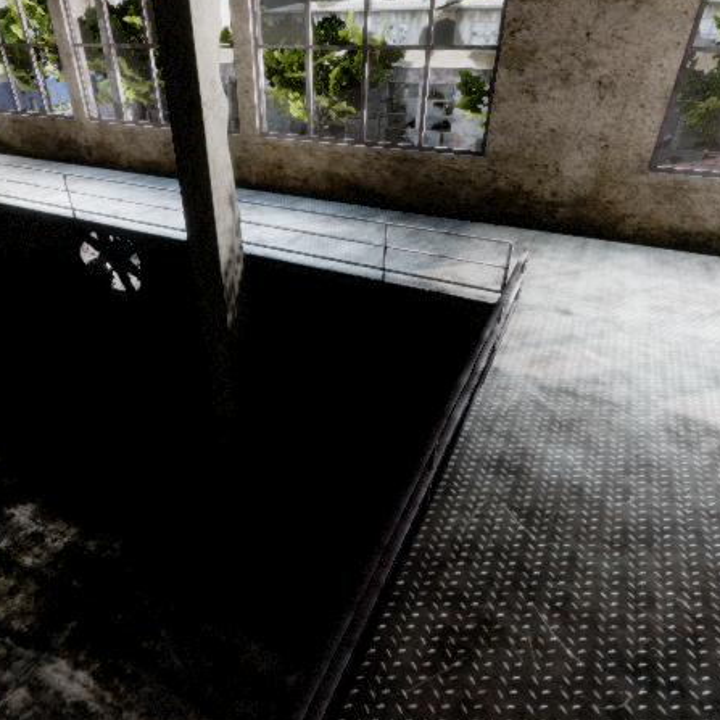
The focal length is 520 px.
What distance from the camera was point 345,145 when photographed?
7.89 metres

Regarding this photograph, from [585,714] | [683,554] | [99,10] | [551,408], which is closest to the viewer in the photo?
[585,714]

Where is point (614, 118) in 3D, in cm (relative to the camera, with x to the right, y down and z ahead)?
(305, -294, 642)

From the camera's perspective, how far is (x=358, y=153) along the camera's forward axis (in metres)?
7.88

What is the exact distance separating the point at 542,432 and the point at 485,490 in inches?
30.3

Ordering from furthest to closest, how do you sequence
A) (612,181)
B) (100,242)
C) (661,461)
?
1. (100,242)
2. (612,181)
3. (661,461)

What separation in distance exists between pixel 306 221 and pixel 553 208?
3.45 metres

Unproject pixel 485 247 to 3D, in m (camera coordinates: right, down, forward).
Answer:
(1.62, -1.50, 6.88)

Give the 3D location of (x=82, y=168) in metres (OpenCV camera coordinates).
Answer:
(-5.83, -4.04, 10.19)

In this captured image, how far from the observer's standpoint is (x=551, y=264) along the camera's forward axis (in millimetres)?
6434

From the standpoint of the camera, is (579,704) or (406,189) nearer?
(579,704)

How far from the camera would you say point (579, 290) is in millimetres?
5853

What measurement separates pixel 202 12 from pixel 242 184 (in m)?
4.28

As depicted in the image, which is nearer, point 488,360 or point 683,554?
point 683,554

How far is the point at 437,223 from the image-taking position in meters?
7.65

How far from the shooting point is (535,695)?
7.89 feet

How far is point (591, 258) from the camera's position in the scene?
21.8 ft

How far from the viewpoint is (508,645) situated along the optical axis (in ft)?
8.46

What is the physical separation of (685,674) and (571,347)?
2826 mm

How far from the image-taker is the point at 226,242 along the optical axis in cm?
606

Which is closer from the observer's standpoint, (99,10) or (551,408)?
(551,408)

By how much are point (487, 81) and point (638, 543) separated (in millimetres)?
27456

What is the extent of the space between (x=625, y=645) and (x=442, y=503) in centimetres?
110
